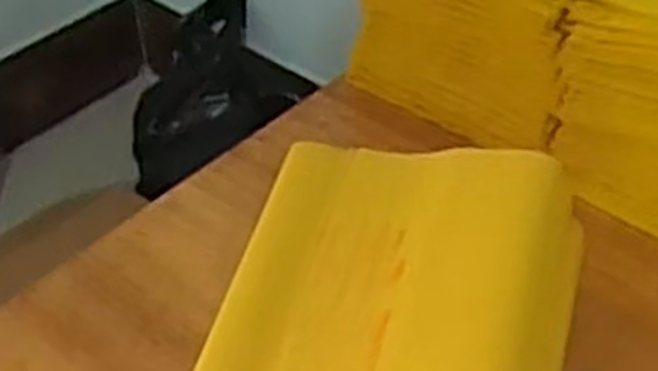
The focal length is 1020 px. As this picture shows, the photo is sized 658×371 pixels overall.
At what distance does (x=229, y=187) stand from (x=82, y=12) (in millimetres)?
794

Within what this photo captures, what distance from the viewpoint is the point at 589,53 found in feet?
1.680

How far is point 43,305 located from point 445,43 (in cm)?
24.9

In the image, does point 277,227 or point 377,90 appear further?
point 377,90

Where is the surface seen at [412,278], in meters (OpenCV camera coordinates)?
(0.033, 0.037, 0.403)

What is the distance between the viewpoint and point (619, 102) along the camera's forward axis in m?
0.519

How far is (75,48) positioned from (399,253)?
0.988 metres

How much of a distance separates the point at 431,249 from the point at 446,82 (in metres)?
0.199

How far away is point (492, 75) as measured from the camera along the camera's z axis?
56.2cm

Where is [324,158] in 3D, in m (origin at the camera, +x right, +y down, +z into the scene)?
(-0.001, -0.012, 0.459)

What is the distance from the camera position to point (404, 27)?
0.586 metres

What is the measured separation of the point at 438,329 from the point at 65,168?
1.037m

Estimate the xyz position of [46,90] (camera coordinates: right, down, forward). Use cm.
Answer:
(-34.1, -11.6, 130.9)

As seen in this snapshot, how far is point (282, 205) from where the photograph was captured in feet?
1.464

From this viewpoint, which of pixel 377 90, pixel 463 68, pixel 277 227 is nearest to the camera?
pixel 277 227

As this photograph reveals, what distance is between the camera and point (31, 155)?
131.7cm

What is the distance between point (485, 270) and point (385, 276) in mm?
41

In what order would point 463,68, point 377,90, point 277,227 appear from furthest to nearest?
point 377,90, point 463,68, point 277,227

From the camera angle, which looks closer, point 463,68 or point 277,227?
point 277,227

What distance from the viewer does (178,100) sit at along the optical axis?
1.162 metres

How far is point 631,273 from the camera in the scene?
0.525 meters

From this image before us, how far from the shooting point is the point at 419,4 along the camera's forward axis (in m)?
0.566
